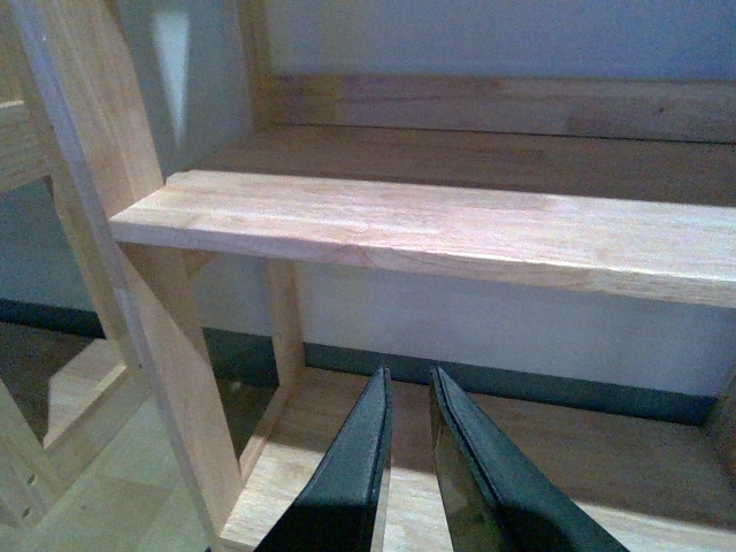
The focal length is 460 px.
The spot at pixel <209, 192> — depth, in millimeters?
Approximately 353mm.
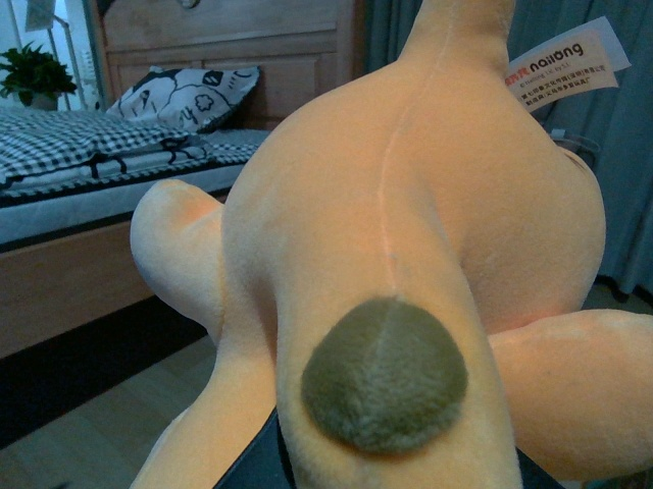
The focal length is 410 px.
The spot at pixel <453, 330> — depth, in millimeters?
Approximately 68mm.
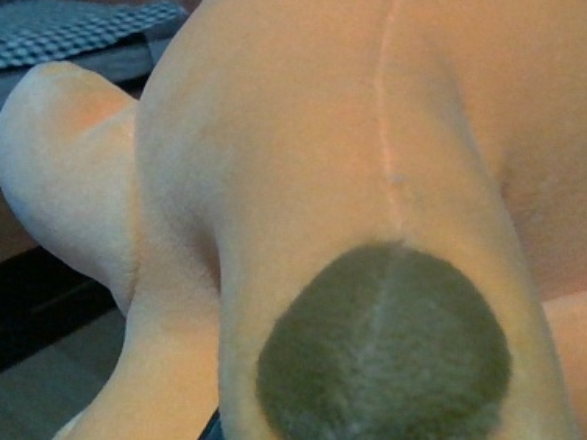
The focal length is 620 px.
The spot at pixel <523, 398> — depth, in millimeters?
Approximately 64mm.
